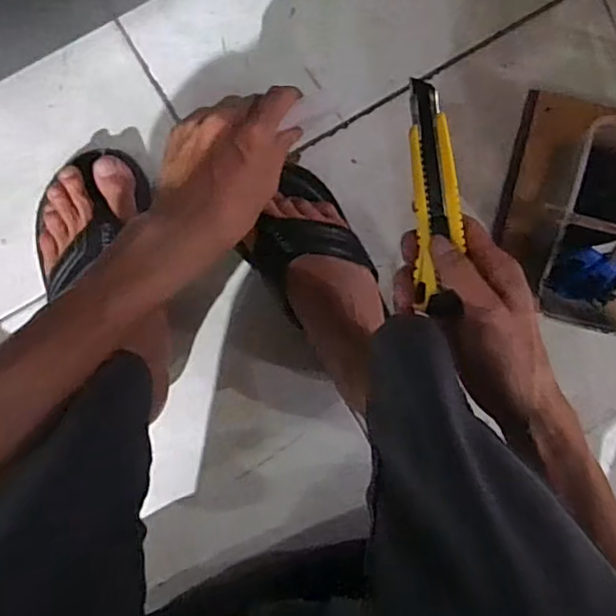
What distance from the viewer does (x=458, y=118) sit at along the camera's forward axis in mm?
523

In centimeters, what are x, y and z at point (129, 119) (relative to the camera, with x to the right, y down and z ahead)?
(-16.0, -17.3, 49.9)

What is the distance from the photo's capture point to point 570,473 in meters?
0.37

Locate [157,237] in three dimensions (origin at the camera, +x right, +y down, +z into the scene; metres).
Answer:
(-0.092, -0.047, 0.354)

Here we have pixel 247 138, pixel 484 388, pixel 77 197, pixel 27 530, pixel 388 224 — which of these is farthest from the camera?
pixel 388 224

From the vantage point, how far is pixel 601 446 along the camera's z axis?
2.064 ft

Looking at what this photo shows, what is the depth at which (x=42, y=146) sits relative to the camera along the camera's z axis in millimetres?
497

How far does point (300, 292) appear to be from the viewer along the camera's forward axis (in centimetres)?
48.8

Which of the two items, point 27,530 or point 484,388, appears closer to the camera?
point 27,530

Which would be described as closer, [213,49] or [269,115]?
[269,115]

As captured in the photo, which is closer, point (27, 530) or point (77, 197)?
point (27, 530)

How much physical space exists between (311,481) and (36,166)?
39.3cm

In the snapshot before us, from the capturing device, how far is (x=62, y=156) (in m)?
0.50

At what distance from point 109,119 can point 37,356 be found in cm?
26.2

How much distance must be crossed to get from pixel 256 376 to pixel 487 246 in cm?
28.0

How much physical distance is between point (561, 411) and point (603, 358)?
0.28 meters

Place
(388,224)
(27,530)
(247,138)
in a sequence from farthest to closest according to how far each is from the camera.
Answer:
(388,224) > (247,138) > (27,530)

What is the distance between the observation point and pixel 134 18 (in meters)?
0.47

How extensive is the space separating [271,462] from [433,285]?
0.965ft

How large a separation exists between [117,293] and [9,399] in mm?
76

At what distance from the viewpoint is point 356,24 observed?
0.48 metres

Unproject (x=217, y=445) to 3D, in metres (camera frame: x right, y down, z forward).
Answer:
(-0.088, 0.125, 0.603)

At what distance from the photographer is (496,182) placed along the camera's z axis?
0.54 metres
